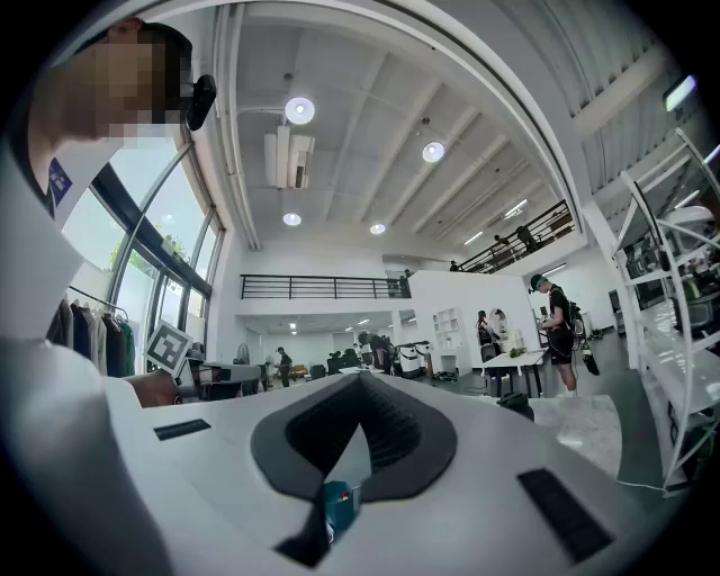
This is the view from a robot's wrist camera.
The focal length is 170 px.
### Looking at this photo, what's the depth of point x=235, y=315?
It's 420 centimeters away.

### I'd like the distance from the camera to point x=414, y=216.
It's 703 centimeters away.

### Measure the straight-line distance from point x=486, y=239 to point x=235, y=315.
Roughly 1101 centimeters in a straight line.

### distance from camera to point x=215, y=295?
That's 327 centimeters.

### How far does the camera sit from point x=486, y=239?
744 centimeters from the camera.

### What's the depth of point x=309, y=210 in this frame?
Close to 566 centimeters.

